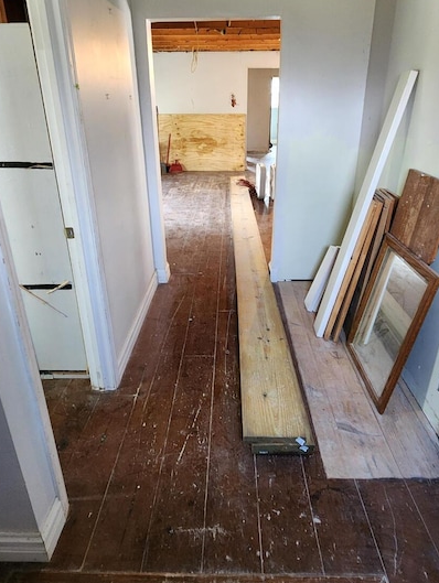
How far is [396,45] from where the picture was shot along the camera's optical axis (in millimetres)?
2070

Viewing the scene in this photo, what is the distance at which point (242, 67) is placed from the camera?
7836 mm

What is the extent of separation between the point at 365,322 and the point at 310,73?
1.83 m

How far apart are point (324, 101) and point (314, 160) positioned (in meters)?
0.44

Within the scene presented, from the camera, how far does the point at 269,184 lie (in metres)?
5.90

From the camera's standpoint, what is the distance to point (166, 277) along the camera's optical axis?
345 centimetres

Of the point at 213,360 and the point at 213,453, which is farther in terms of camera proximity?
the point at 213,360

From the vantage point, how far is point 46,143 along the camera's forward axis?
169cm

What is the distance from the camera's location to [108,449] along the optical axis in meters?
1.91

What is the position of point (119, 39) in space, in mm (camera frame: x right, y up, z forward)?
(-626, 1599, 2173)

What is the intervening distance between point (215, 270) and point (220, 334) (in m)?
1.09

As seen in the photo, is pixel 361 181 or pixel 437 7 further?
pixel 361 181

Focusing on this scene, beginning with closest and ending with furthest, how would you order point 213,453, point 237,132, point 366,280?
point 213,453
point 366,280
point 237,132

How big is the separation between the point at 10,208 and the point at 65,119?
0.57 m

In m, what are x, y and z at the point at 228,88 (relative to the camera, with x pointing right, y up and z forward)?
(0.22, 4.66, 7.93)

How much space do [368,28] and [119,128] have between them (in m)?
1.89

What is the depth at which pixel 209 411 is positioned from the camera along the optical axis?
6.88 feet

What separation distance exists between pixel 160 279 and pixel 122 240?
110 cm

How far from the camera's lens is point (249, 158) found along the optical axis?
959 centimetres

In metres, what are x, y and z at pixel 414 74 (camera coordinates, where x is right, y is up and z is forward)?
(1.06, 1.19, 1.86)

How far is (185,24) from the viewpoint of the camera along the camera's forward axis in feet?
17.3

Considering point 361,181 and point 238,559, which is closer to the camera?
point 238,559

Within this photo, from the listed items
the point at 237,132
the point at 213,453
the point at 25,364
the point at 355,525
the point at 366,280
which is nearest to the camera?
the point at 25,364
